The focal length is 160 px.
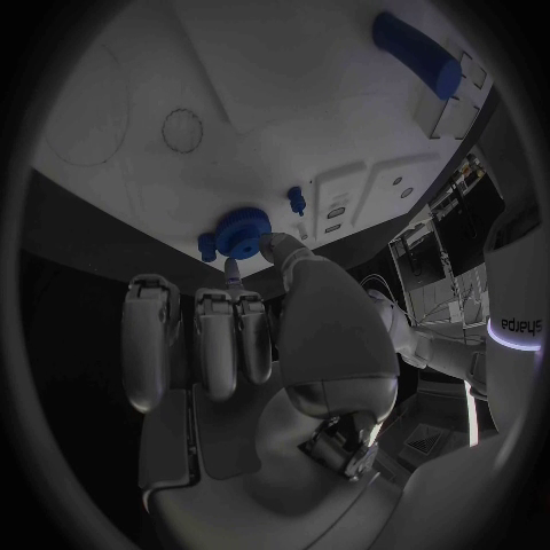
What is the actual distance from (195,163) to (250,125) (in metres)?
0.042

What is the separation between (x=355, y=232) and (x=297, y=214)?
16.1cm

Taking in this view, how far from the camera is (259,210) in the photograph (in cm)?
14.2

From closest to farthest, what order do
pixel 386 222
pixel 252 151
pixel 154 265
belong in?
1. pixel 252 151
2. pixel 154 265
3. pixel 386 222

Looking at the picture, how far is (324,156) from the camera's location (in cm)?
10.5

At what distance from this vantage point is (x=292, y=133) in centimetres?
8.4

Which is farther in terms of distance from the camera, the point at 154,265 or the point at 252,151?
the point at 154,265

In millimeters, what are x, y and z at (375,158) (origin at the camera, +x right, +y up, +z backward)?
(100, 89, -112)

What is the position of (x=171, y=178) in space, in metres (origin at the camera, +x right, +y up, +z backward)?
(-0.068, 0.052, -0.083)

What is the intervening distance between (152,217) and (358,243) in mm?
392

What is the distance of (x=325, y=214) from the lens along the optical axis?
17.1 centimetres

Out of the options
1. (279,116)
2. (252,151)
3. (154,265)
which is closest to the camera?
(279,116)

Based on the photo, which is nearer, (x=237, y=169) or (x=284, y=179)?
(x=237, y=169)

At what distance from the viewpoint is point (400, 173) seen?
0.123m

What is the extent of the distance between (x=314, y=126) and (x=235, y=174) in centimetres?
6.2

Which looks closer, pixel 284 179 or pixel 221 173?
pixel 221 173

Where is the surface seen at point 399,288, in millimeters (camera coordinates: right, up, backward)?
(1176, -103, -1127)

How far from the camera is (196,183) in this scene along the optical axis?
9.6 cm

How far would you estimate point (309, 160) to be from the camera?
0.108 meters

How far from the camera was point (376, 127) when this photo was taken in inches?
3.24

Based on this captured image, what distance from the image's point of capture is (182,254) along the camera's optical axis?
17.5 cm

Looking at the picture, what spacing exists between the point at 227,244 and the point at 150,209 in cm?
7.7

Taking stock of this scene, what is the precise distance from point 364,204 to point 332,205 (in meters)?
0.055
